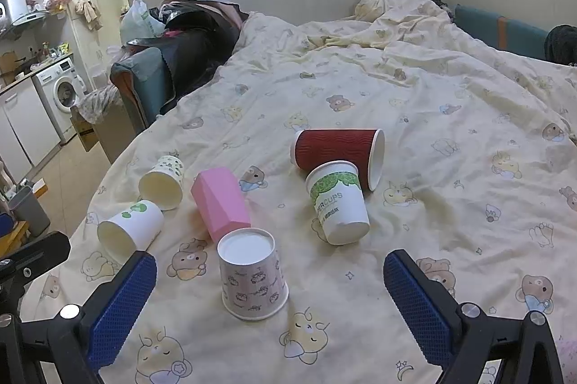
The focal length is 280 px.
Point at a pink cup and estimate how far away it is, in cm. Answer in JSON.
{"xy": [221, 204], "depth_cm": 33.2}
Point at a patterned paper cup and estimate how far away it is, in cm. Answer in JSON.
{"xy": [253, 274], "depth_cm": 22.7}
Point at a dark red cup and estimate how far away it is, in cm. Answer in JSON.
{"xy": [339, 154], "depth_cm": 35.9}
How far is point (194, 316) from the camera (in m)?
0.245
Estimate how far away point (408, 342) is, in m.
0.195
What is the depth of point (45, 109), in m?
1.977
